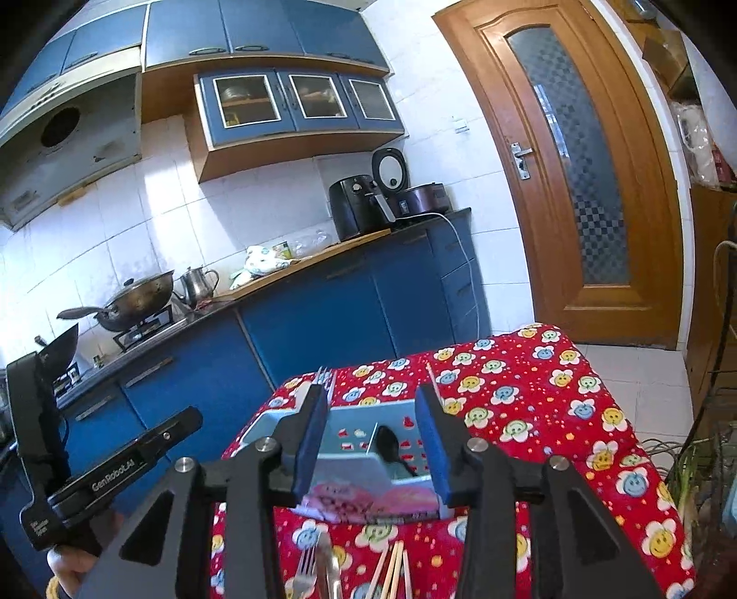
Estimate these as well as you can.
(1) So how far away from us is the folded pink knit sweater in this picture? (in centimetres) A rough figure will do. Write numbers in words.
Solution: Not in frame
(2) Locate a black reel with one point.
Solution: Not found
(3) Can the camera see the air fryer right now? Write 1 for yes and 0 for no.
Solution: 1
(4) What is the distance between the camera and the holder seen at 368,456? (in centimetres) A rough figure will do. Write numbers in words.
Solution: Nineteen centimetres
